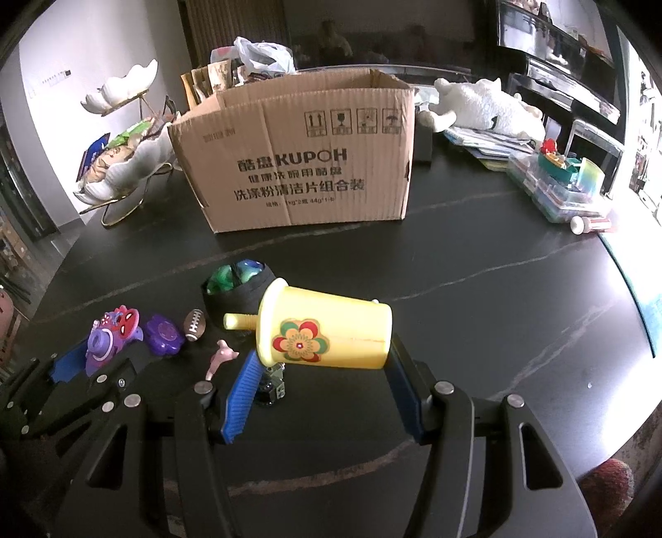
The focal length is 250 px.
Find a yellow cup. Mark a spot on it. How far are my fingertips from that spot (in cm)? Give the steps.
Where the fingertips would meet: at (326, 339), depth ≈ 12.9 cm
Yellow cup: at (300, 325), depth ≈ 10.0 cm
Forward = object depth − fingertip depth = 10.0 − 12.9 = -2.9 cm
Right of the fingertips ≈ -1.1 cm
Down from the fingertips ≈ -1.4 cm
Distance = √(forward² + right² + down²) = √((-2.9)² + (-1.1)² + (-1.4)²) = 3.4 cm
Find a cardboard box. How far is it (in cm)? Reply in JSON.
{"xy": [320, 146], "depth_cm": 20.6}
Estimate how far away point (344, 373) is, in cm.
17.9
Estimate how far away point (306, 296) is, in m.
0.107
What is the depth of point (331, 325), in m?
0.101
